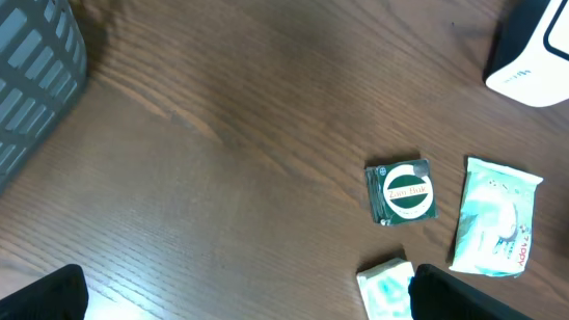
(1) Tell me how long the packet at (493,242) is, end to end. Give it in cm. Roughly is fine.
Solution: My estimate is 13 centimeters.
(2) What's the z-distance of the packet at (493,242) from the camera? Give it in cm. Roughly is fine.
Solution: The packet at (493,242) sits about 35 centimeters away.
